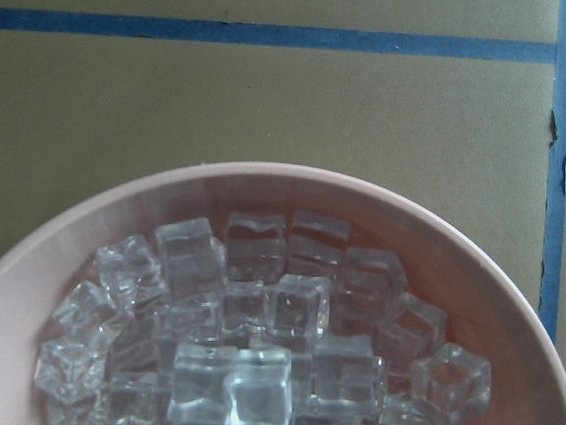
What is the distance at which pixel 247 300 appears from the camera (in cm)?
17.5

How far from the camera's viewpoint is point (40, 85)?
8.64 inches

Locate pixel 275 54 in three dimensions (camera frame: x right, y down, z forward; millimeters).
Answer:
(-4, -78, 223)

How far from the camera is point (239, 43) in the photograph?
222 mm

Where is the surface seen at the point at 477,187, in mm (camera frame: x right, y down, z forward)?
(99, -13, 229)

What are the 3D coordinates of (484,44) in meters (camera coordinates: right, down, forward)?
(0.101, -0.085, 0.226)

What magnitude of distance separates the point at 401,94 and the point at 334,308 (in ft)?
0.377

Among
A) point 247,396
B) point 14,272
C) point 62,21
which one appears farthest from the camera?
point 62,21

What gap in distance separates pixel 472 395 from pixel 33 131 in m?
0.226

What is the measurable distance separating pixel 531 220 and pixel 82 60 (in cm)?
23.7

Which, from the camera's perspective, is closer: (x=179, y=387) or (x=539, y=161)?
(x=179, y=387)

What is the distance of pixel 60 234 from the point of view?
0.129 meters

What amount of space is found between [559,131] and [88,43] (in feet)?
0.783

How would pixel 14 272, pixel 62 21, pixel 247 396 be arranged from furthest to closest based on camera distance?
pixel 62 21 > pixel 247 396 > pixel 14 272

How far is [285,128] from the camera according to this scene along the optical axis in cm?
22.4

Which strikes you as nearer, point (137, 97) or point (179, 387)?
point (179, 387)

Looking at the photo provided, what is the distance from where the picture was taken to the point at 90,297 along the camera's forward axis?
0.557ft

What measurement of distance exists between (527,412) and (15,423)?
0.184 metres

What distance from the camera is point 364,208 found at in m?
0.145

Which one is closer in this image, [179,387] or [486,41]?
[179,387]

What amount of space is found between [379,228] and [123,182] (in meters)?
0.130

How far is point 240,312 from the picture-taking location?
174 millimetres

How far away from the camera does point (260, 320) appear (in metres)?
0.174
